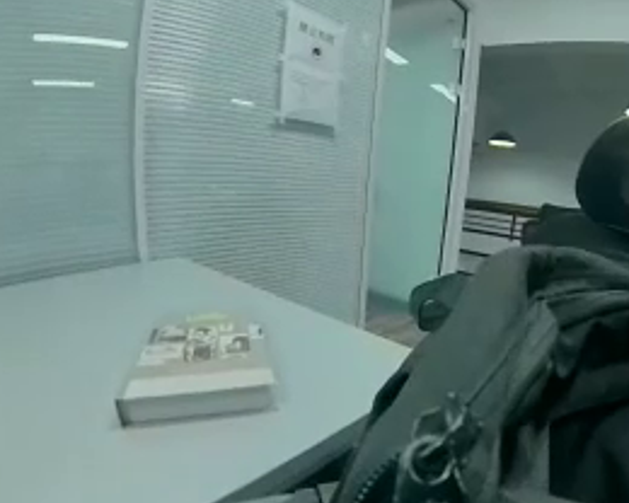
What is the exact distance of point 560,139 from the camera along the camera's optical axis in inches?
179.04

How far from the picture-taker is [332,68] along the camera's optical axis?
1.552 m

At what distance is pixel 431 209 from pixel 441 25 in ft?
3.934

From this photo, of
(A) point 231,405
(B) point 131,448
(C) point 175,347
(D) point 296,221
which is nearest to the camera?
(B) point 131,448

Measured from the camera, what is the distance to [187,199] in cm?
124.8

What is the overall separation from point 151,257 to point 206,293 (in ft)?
1.558

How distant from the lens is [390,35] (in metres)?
1.815

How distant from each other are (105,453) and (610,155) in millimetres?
617

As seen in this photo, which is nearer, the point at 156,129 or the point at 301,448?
the point at 301,448

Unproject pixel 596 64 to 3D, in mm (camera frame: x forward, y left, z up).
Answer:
(3348, -3166, 2382)

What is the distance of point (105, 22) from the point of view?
3.168ft

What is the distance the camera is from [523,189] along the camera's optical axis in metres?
5.132

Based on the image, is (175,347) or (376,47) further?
(376,47)

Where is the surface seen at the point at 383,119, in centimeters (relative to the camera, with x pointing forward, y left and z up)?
(190.2, -34.9, 71.3)

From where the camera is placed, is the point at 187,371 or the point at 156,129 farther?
the point at 156,129

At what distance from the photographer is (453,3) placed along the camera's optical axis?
6.898 feet

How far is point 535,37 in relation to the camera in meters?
1.994

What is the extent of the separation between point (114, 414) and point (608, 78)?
5523mm

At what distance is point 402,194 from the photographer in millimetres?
2136

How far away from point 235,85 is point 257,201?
1.408 feet

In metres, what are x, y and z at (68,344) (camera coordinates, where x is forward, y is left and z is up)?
(0.549, 0.407, -0.138)

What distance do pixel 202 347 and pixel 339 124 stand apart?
1.385 meters

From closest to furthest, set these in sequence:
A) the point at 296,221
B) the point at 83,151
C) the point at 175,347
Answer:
1. the point at 175,347
2. the point at 83,151
3. the point at 296,221
